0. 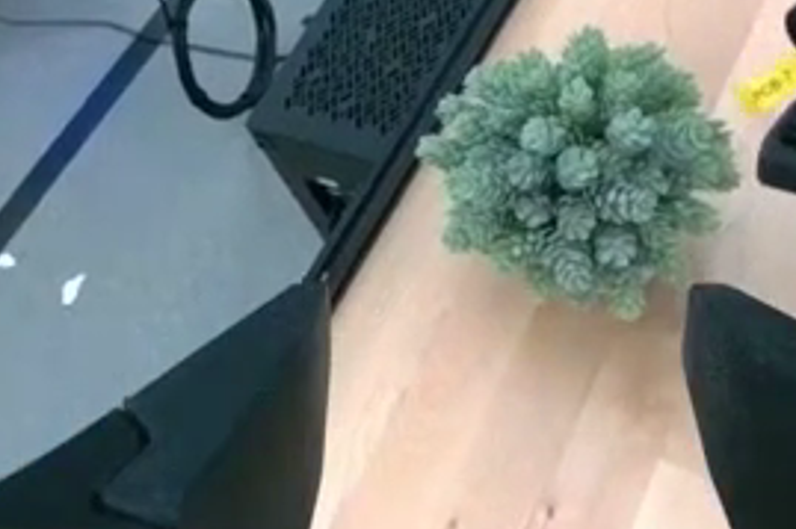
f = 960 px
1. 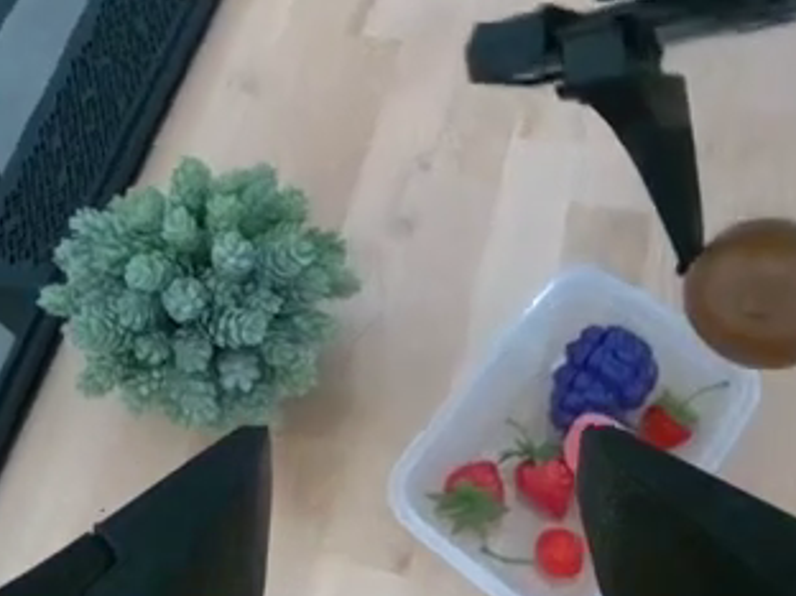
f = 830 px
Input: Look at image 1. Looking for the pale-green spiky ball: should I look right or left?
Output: Left.
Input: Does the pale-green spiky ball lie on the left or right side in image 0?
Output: Right.
